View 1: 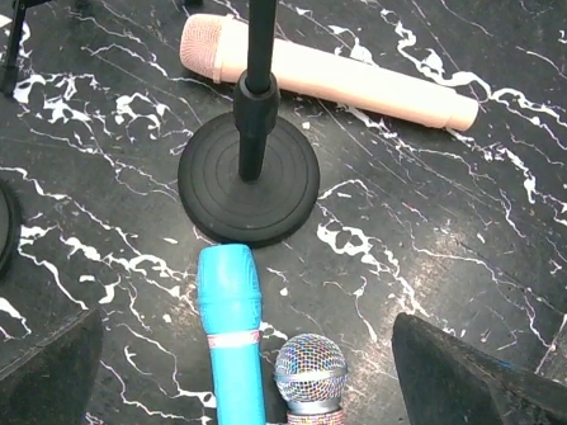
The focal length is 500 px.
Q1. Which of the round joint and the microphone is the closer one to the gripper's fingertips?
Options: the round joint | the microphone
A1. the round joint

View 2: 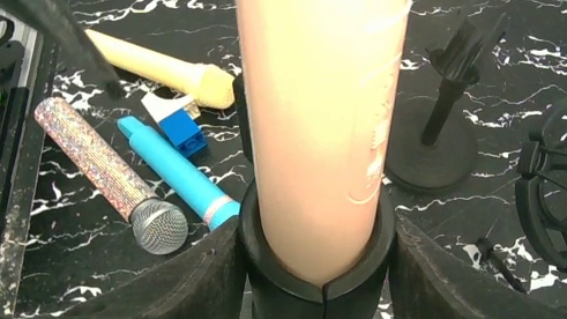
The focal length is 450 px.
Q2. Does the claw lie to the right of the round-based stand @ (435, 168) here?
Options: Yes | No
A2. No

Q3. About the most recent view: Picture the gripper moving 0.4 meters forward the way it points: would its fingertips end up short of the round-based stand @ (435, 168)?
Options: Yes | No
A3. No

